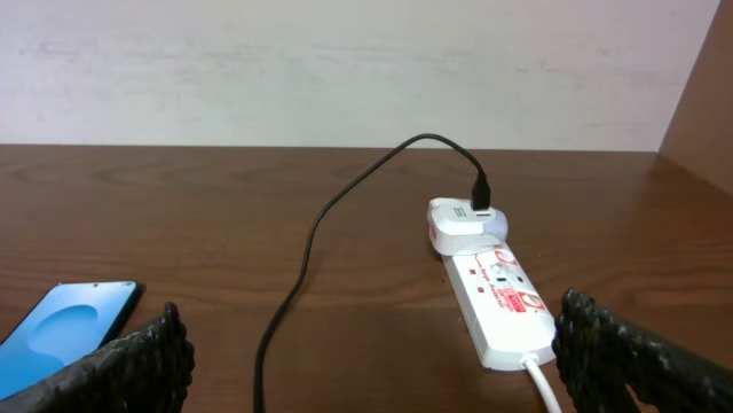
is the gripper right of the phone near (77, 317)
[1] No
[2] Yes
2
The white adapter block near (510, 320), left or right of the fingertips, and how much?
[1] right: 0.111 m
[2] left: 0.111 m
1
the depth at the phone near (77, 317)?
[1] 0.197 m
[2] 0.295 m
2
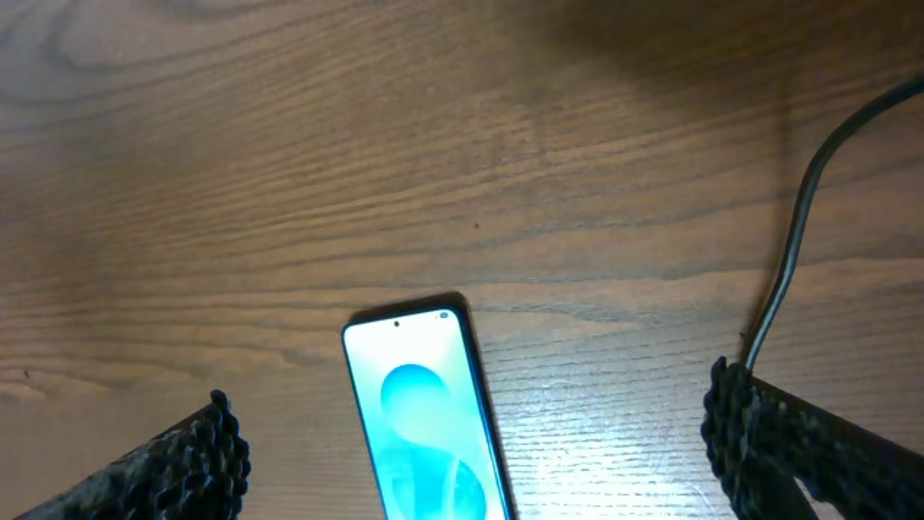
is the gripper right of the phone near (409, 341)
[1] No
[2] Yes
2
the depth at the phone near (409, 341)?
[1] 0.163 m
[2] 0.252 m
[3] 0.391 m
2
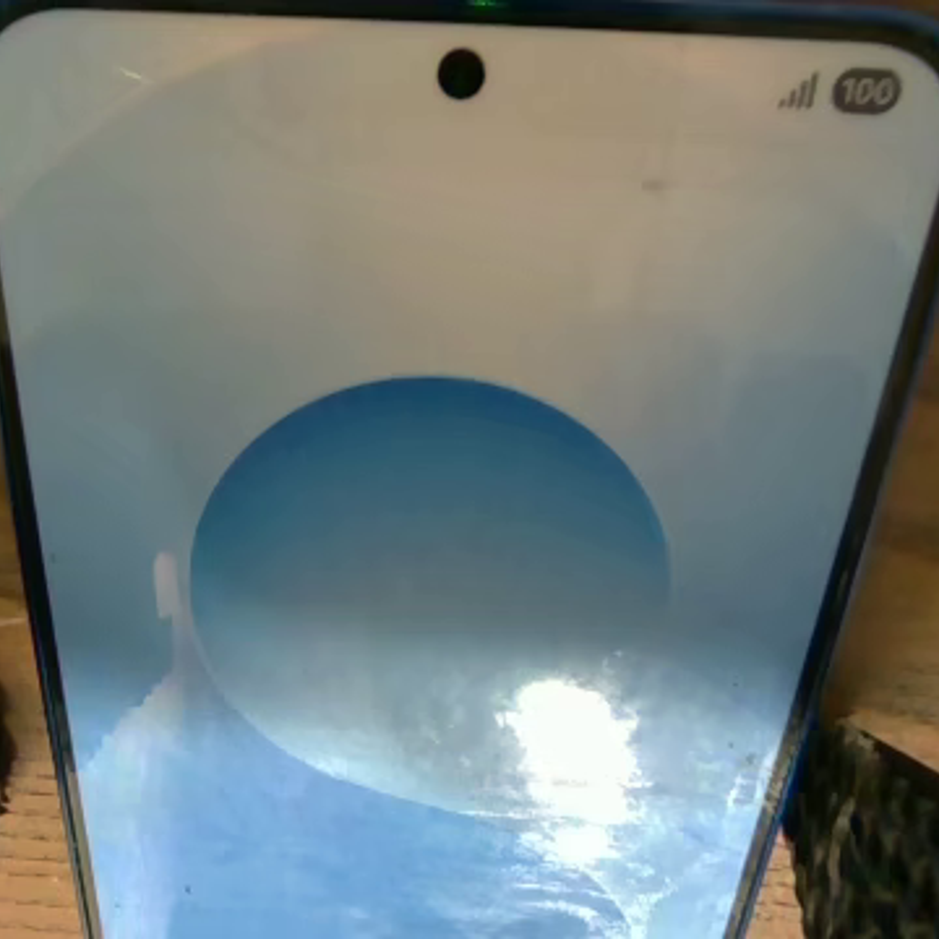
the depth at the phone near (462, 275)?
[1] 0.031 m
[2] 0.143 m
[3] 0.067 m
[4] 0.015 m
3
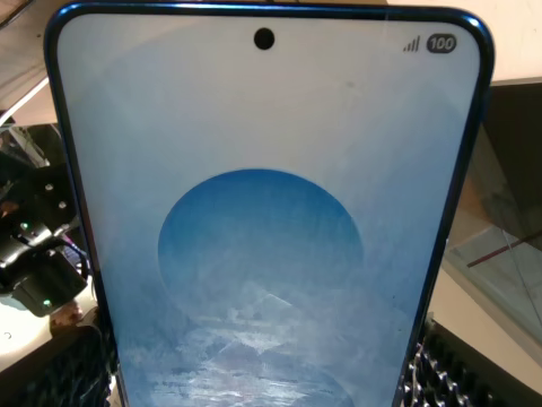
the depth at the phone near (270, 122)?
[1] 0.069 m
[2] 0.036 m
1
